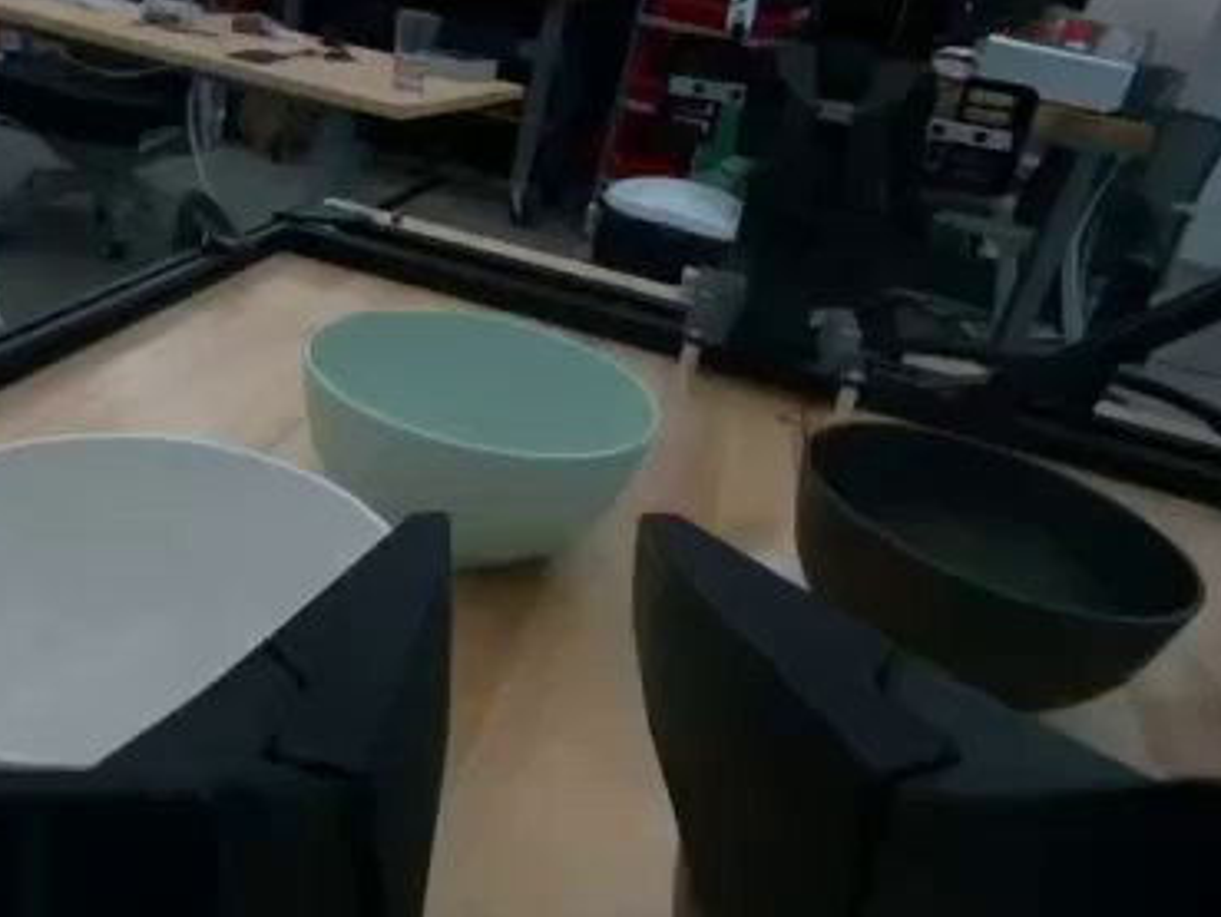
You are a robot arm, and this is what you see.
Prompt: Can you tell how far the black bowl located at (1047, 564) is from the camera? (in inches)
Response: 18.2 in

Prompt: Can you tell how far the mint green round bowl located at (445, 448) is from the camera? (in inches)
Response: 15.1 in

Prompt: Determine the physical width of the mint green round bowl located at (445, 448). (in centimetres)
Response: 14.0 cm

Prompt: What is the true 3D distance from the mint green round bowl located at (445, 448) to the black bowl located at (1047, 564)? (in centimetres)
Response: 27.6 cm

